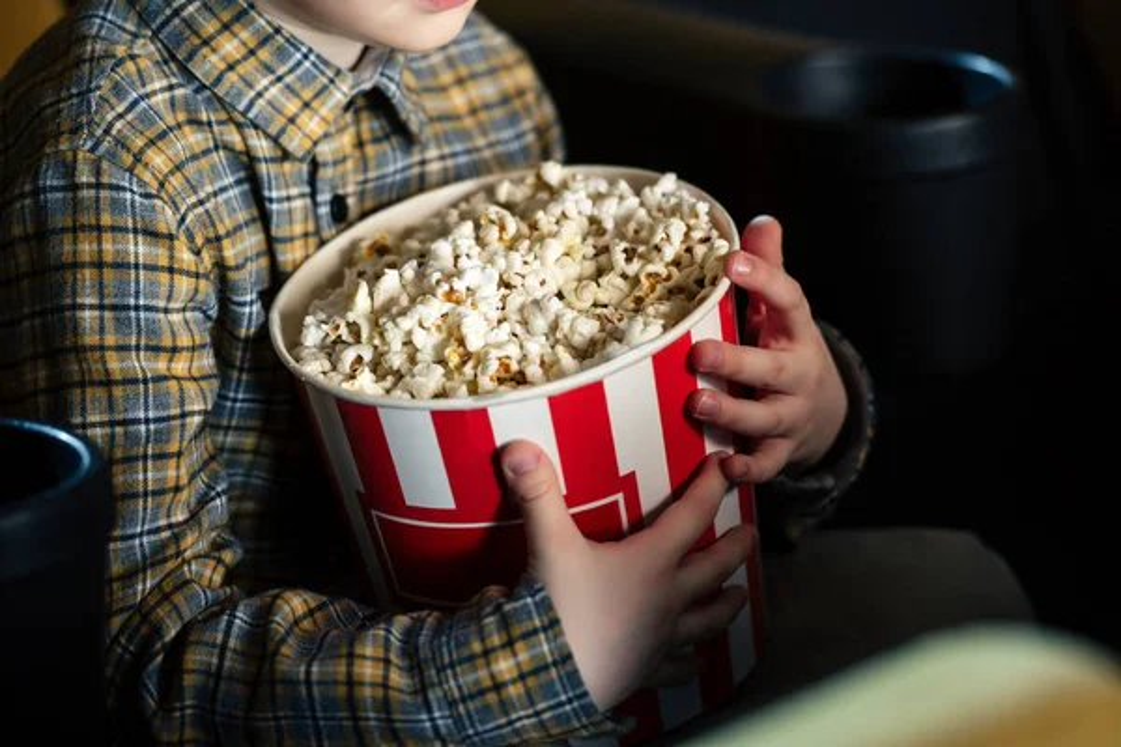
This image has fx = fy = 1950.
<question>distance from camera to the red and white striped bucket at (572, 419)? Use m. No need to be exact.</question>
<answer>Maybe 0.74 metres.</answer>
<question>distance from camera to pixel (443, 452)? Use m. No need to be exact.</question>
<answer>Maybe 0.75 metres.</answer>
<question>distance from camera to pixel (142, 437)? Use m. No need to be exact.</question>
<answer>Maybe 0.80 metres.</answer>
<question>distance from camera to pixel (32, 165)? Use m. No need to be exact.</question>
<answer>Maybe 0.81 metres.</answer>
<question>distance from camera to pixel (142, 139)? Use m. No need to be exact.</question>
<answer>Maybe 0.82 metres.</answer>
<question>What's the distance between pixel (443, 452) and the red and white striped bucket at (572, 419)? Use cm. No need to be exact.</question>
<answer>5 centimetres or so.</answer>
